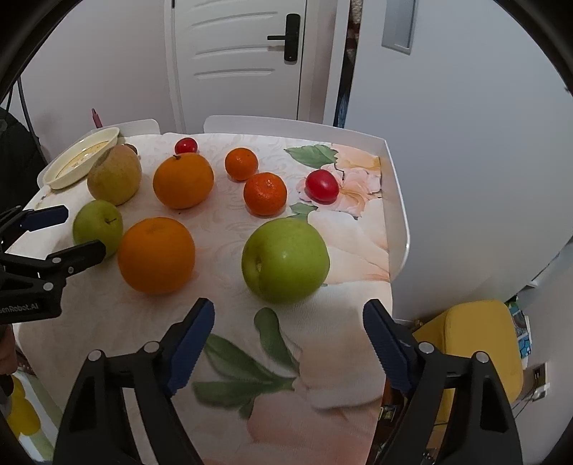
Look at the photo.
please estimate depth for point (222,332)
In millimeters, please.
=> ~126 millimeters
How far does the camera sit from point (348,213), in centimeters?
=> ~19.8 centimeters
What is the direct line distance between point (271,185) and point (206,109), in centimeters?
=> ~125.8 centimeters
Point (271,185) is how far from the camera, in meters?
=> ~0.178 meters
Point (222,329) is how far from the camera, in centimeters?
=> ~12.7 centimeters
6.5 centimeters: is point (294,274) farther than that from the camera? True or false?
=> True
